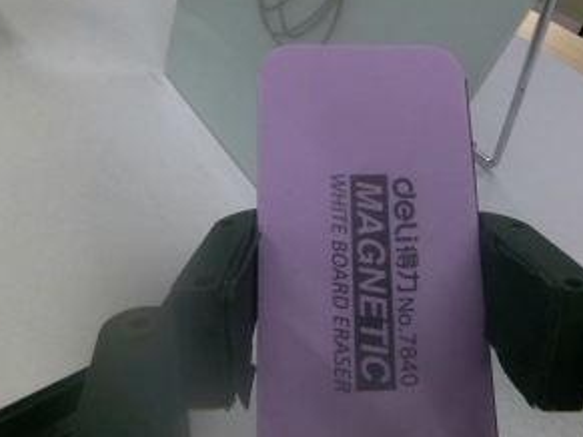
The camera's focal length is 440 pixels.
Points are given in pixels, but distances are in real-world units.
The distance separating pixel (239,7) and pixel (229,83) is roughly 1.6 inches.
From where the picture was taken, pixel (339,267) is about 3.2 inches away.
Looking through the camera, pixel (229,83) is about 10.2 inches away.
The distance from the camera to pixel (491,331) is 3.2 inches.
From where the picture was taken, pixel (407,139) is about 3.3 inches away.
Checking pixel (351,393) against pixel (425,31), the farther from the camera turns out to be pixel (425,31).
